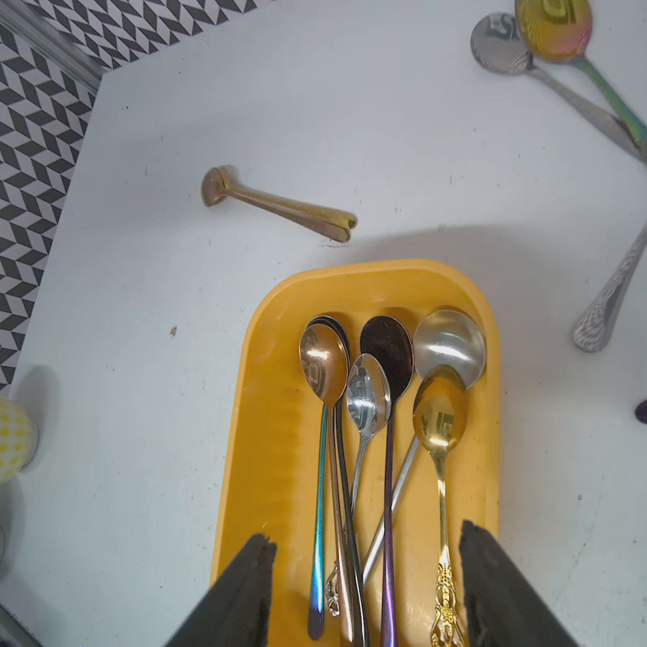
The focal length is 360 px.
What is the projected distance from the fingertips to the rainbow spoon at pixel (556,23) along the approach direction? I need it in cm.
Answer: Approx. 25.7 cm.
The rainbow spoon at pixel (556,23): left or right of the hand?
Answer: Right.
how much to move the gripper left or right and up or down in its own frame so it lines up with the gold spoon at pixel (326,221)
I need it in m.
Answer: Left by 0.014 m and up by 0.031 m.
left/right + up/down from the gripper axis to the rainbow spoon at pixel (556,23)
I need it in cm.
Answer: Right by 14.7 cm and up by 15.7 cm.
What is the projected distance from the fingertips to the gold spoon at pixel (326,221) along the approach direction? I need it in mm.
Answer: Approx. 253 mm.
